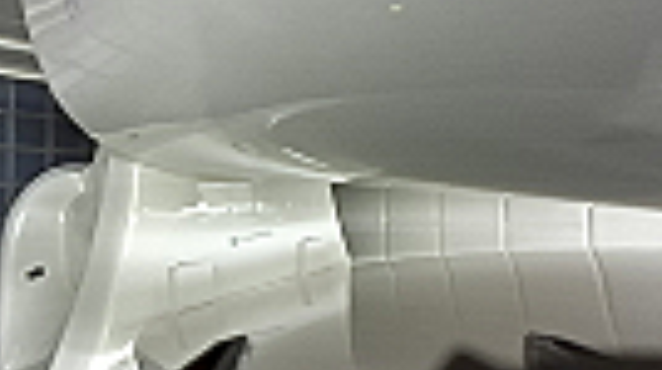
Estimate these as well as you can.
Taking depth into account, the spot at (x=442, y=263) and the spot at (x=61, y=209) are 54.4 centimeters apart.
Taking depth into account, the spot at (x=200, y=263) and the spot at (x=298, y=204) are 13.0 centimeters apart.
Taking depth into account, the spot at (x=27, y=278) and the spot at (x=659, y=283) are 75.4 centimeters apart.
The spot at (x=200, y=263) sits 35.8 centimeters from the camera.
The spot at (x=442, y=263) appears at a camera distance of 54.0 centimeters.
